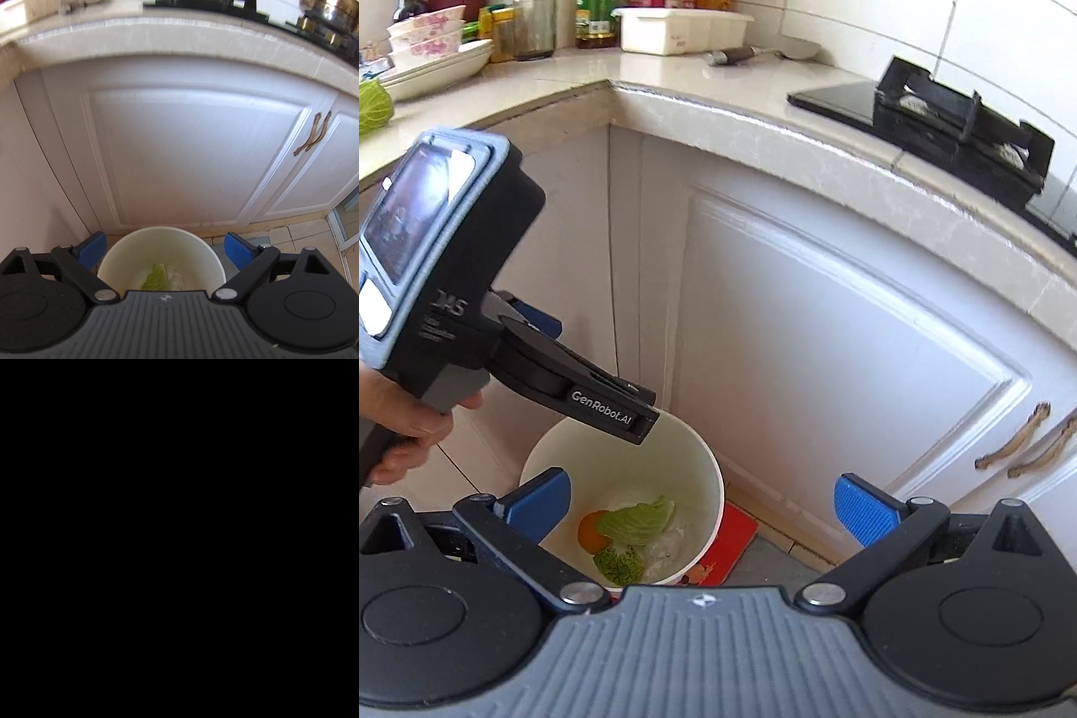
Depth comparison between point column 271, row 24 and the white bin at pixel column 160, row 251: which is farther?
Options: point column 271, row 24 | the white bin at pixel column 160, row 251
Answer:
the white bin at pixel column 160, row 251
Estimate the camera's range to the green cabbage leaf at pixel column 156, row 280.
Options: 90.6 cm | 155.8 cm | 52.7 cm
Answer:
52.7 cm
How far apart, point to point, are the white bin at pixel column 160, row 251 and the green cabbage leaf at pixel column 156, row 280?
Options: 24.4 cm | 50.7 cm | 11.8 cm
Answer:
11.8 cm
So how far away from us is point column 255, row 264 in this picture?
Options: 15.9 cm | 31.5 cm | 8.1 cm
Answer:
8.1 cm
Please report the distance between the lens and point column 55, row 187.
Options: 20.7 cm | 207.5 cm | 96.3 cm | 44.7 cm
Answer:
44.7 cm
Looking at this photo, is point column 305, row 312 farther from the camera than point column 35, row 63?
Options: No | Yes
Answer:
No
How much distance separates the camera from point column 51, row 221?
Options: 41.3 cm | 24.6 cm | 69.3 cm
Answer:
41.3 cm
